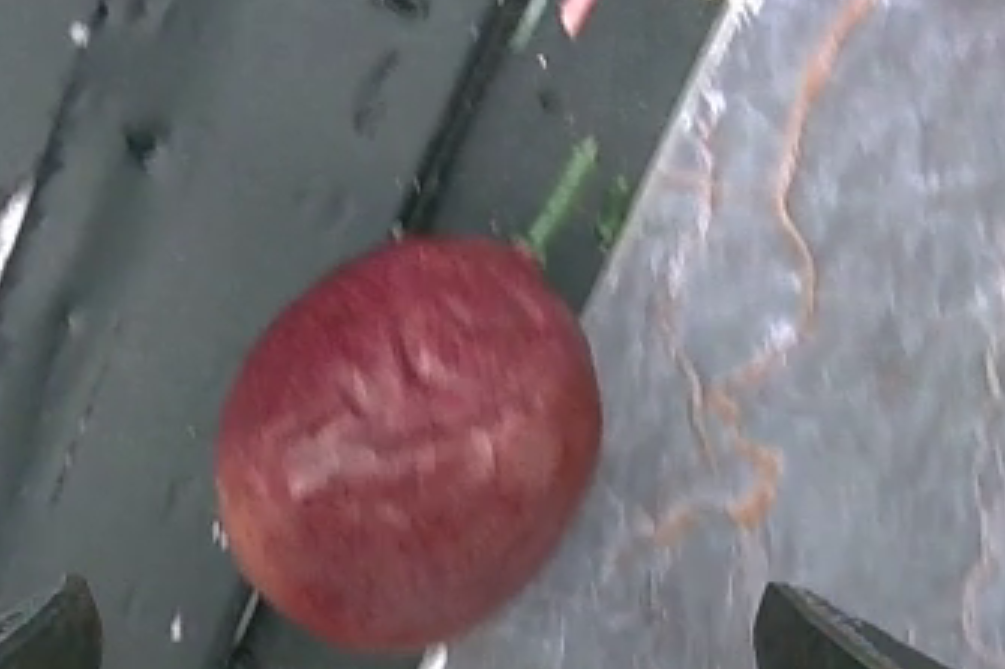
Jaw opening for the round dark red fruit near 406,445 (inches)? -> approximately 2.4 inches
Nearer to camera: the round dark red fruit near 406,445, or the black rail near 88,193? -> the round dark red fruit
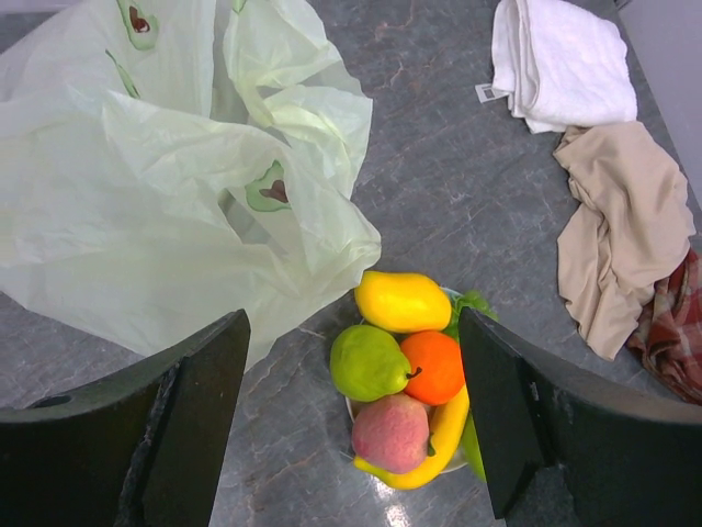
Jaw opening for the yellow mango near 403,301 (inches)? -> approximately 2.5 inches
